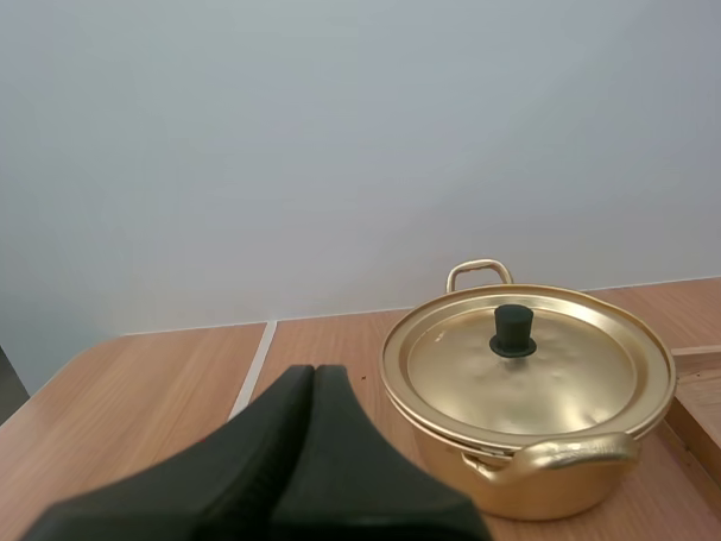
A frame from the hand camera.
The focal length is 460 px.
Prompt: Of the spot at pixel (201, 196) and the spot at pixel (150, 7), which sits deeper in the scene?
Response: The spot at pixel (201, 196)

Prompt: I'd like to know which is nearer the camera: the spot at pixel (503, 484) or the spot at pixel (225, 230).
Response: The spot at pixel (503, 484)

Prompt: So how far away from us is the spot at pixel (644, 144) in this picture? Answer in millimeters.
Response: 426 millimeters

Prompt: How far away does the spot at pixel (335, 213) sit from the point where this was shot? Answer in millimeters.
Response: 467 millimeters

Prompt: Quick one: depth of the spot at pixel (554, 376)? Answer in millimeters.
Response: 257 millimeters

